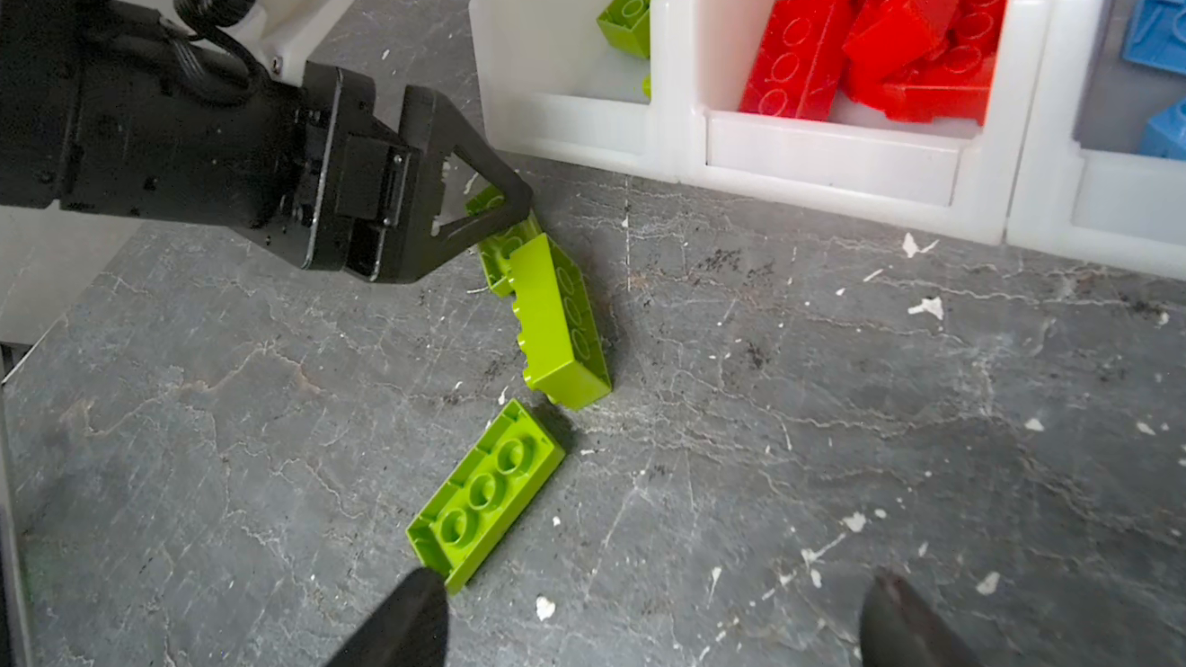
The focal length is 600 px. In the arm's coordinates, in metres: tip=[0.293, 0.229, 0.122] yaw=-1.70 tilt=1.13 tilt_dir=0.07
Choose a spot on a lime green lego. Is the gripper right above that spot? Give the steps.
Lime green lego: pixel (455, 531)
Spot straight below the gripper: (798, 650)
Offset right in the image ≈ -0.127 m
Offset up in the image ≈ 0.042 m
Image right, in the arm's axes = (cos(yaw), sin(yaw)) = (cos(-1.70), sin(-1.70)) = (-0.129, -0.992)
Image up, in the arm's axes = (-sin(yaw), cos(yaw)) = (0.992, -0.129)
Move = offset right × image right + offset up × image up = -0.127 × (-0.129, -0.992) + 0.042 × (0.992, -0.129) = (0.058, 0.121) m
Target = tip + move = (0.293, 0.229) + (0.058, 0.121) = (0.351, 0.350) m
Distance to move = √(0.058² + 0.121²) = 0.134 m
Lined up (within 0.02 m)? 0.134 ≥ 0.02, so no
